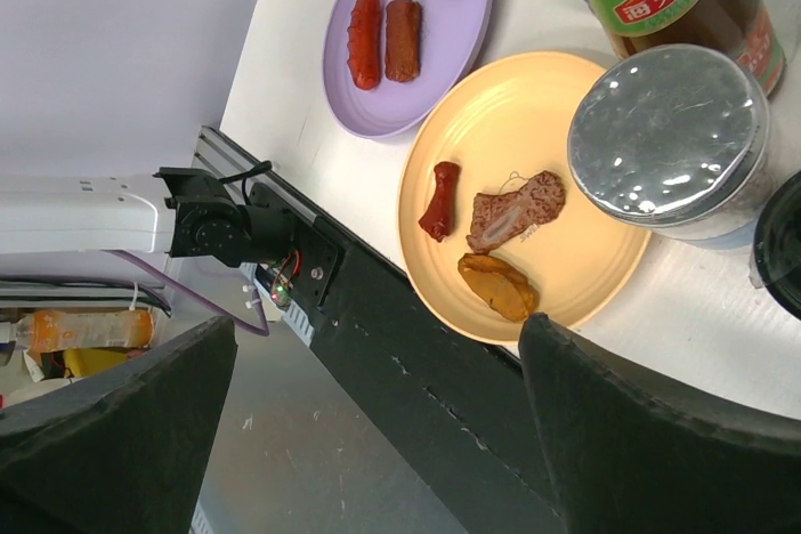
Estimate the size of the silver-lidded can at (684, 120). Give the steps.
Real size ≈ 5.7 cm
Edges: (649, 228), (708, 49)
Apparent size = √((708 − 649)² + (228 − 49)²) = 188 px
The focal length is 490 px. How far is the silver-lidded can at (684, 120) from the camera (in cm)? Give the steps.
Distance from the camera = focal length × real size ÷ apparent size = 490 × 5.7 ÷ 188 = 14.9 cm
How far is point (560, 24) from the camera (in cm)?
34.2
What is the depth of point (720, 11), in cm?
18.1
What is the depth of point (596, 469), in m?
0.098
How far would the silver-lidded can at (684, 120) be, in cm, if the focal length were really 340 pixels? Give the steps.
Distance from the camera = focal length × real size ÷ apparent size = 340 × 5.7 ÷ 188 = 10.3 cm
